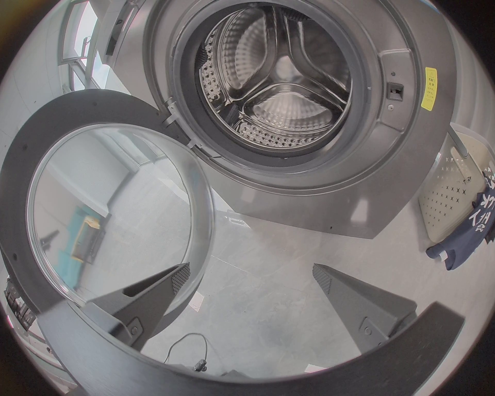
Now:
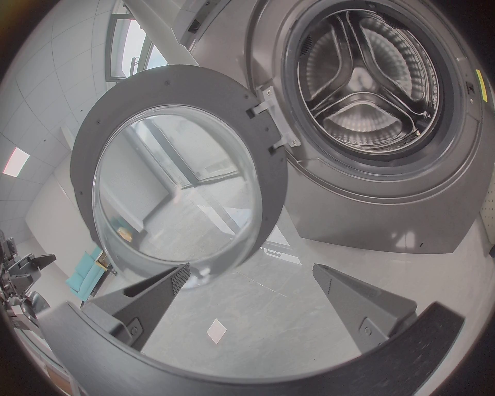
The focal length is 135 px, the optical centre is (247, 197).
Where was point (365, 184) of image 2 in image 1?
[263, 178]
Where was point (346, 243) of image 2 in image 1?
[270, 218]
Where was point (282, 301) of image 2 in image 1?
[222, 266]
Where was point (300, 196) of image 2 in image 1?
[222, 183]
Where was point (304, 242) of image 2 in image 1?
[241, 217]
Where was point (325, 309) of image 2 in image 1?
[253, 272]
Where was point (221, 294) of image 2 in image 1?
[180, 264]
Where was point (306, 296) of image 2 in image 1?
[239, 262]
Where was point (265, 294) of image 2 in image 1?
[210, 260]
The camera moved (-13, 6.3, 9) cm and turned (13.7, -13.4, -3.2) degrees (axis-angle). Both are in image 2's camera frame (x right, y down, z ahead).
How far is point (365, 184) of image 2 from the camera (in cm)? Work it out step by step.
Same point in image 1: (263, 178)
Lens distortion: too large to triangulate
Estimated depth ≈ 22.7 cm
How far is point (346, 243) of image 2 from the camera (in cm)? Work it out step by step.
Same point in image 1: (270, 218)
Lens distortion: too large to triangulate
Estimated depth ≈ 38.7 cm
